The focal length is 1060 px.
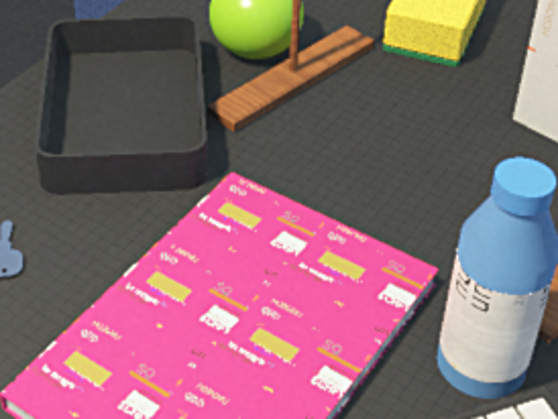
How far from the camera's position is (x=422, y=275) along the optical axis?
0.69 m

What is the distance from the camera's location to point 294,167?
0.79m

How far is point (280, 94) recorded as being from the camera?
32.74 inches

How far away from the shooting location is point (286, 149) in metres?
0.80

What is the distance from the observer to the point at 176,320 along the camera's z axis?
2.161 ft

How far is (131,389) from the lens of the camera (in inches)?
24.42

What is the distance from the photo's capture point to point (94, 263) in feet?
2.33

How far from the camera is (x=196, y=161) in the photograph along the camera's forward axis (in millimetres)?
750

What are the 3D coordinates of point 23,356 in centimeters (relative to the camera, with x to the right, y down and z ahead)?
(-15.7, 9.1, 65.2)

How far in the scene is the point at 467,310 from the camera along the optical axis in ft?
1.99
